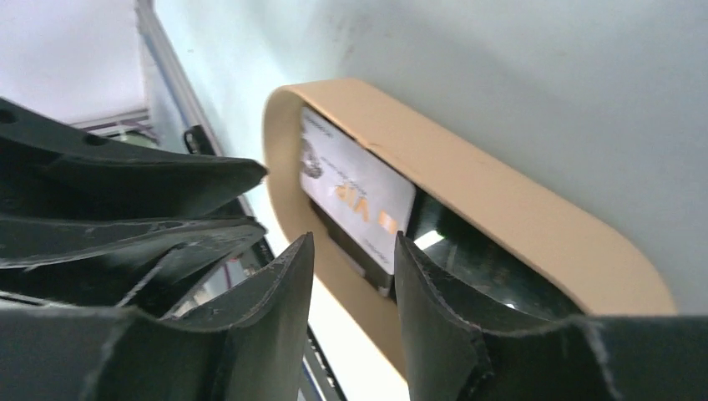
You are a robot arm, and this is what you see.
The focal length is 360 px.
**Is pixel (197, 101) in front of pixel (666, 17), as seen from the camera? Write 1 for yes and 0 for no.**
0

**How far away from the viewer does pixel (482, 320) sit?**
6.6 centimeters.

**So is pixel (305, 39) further from the camera than 10 centimeters, would you say? Write 1 for yes and 0 for no.**
1

**the depth at pixel (376, 40)?**
16.7 centimeters.

**How far is pixel (666, 17) located from pixel (376, 40)?**
10.8 centimeters.

**I want the one farther from the camera, pixel (108, 223) or pixel (132, 129).**
Pixel (132, 129).

**Between pixel (132, 129) and pixel (305, 39), how far is it?**
60.8 centimeters.

